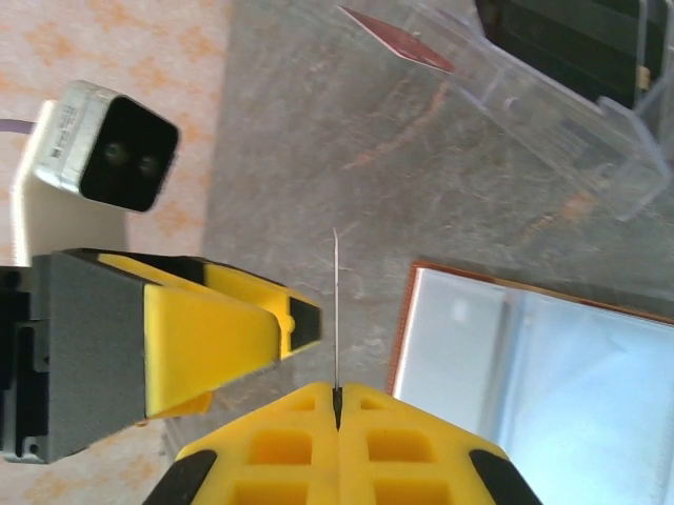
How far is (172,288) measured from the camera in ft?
0.370

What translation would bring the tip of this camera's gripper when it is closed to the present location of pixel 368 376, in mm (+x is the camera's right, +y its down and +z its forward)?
(18, 51, 187)

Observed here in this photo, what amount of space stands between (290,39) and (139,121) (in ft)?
1.055

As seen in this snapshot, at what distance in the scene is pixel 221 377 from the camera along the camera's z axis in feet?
0.379

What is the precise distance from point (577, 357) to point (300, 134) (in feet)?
1.017

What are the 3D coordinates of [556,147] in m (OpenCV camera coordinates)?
(0.099, -0.047, 0.188)

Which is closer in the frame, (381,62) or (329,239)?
(381,62)

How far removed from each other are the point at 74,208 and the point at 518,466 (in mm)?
217

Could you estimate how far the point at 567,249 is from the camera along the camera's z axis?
18.0 centimetres

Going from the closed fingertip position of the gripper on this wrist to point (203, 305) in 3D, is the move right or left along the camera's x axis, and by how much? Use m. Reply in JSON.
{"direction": "left", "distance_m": 0.039}

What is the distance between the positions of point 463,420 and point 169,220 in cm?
57.9

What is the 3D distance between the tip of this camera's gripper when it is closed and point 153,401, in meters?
0.052

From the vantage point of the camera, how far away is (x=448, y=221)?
0.236 m

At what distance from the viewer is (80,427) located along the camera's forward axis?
0.366 feet

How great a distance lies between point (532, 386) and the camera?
175 mm

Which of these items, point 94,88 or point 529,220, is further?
point 529,220

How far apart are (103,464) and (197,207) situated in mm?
433

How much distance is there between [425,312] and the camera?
23.1 cm

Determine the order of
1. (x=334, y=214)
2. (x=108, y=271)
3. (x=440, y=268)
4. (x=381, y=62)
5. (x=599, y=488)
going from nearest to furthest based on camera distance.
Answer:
1. (x=108, y=271)
2. (x=599, y=488)
3. (x=440, y=268)
4. (x=381, y=62)
5. (x=334, y=214)

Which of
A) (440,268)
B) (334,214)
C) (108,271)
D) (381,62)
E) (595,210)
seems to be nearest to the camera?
(108,271)

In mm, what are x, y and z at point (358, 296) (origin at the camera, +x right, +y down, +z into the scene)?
(12, 34, 297)

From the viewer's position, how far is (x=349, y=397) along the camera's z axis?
0.082 m

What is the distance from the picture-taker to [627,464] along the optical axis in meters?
0.145

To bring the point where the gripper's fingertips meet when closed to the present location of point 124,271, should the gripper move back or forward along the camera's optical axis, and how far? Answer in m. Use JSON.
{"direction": "forward", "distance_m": 0.023}

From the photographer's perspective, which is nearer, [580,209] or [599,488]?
[599,488]

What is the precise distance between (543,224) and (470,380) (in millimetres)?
82

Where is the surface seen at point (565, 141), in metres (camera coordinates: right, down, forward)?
(0.101, -0.049, 0.185)
